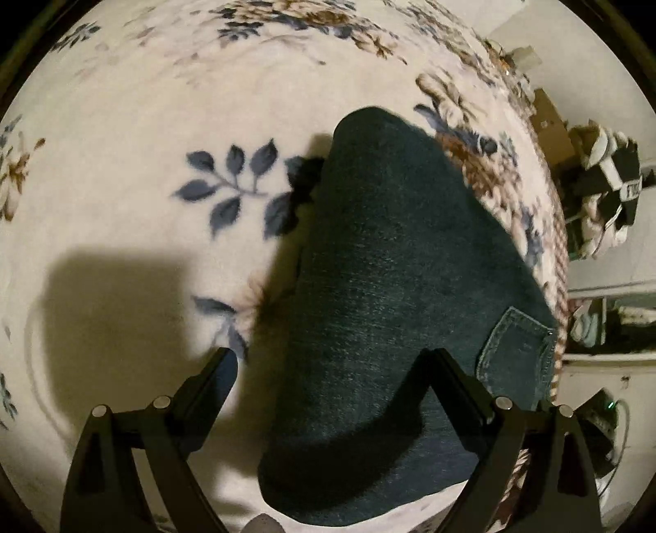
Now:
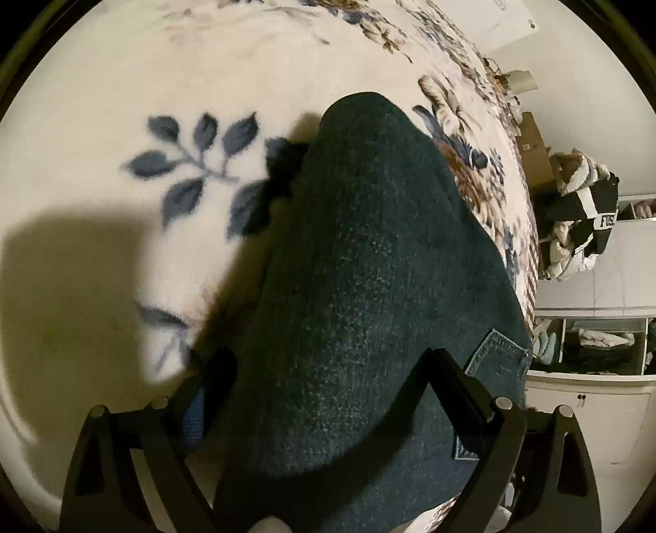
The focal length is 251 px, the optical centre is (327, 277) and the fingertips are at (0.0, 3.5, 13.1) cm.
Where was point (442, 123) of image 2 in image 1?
[445, 116]
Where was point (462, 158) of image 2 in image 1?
[469, 147]
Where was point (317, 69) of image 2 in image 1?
[319, 89]
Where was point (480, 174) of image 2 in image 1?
[491, 159]
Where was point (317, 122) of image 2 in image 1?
[328, 140]
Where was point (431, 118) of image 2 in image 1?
[433, 114]
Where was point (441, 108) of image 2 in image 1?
[443, 102]
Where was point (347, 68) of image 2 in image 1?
[346, 83]
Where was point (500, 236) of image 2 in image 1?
[517, 218]
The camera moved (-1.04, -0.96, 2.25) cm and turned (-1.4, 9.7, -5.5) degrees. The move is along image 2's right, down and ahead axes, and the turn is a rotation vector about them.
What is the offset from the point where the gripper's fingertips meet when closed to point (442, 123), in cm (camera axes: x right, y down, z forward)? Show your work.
Same point in image 1: (445, 116)
Lens distortion: too large to triangulate
Estimated depth ~ 19.5 cm
Right of the camera ~ 11.5 cm
Down from the camera ~ -15.4 cm
Offset = (right, down, depth) - fingertips = (11.5, -15.4, 19.5) - (0.0, 3.5, 13.1) = (11.5, -18.9, 6.4) cm
Between the fingers? no
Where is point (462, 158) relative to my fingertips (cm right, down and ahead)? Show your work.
Same point in image 1: (469, 147)
Lens distortion: too large to triangulate
Estimated depth ~ 21.0 cm
Right of the camera ~ 13.9 cm
Down from the camera ~ -12.3 cm
Offset = (right, down, depth) - fingertips = (13.9, -12.3, 21.0) - (0.0, 3.5, 13.1) = (13.9, -15.8, 7.9) cm
Between the fingers? no
